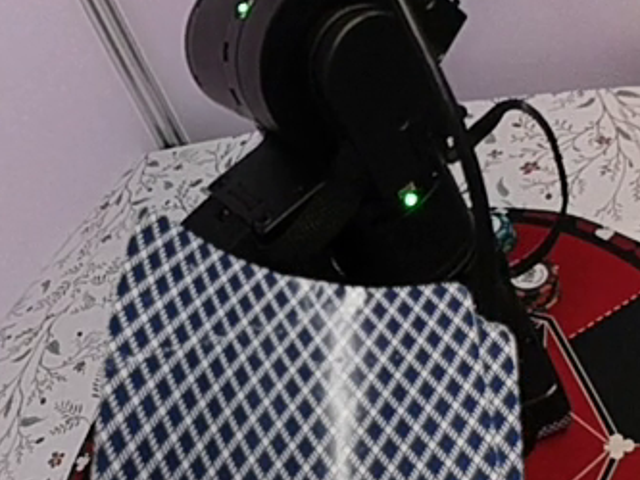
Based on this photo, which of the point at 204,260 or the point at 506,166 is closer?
the point at 204,260

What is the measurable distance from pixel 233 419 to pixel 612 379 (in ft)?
1.108

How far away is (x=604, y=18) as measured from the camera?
646mm

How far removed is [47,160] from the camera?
2.535ft

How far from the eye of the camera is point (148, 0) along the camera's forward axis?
83.0 cm

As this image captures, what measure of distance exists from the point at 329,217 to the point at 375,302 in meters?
0.105

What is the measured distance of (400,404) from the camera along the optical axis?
9.1 cm

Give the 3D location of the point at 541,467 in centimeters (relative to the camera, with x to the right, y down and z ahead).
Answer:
(12.2, 12.4, 33.2)

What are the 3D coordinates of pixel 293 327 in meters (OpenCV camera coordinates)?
(-0.004, 0.013, 0.096)

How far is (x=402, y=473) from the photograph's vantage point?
0.277ft

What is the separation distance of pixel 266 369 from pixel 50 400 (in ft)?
1.722

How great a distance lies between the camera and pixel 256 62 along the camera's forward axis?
177 mm

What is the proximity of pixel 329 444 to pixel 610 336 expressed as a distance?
13.84 inches

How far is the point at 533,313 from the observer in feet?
1.393

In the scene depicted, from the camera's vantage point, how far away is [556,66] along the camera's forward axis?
705 millimetres

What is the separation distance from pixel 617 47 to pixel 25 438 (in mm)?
719

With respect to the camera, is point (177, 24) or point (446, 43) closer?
point (446, 43)

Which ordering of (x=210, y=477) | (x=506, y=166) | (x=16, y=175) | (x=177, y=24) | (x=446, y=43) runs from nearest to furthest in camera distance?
(x=210, y=477), (x=446, y=43), (x=506, y=166), (x=16, y=175), (x=177, y=24)

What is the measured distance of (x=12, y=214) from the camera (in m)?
0.723

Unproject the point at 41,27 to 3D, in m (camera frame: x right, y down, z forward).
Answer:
(-0.357, -0.278, 0.766)

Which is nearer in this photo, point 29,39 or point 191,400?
point 191,400

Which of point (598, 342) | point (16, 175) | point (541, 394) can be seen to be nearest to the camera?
point (541, 394)

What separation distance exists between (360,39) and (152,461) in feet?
0.419
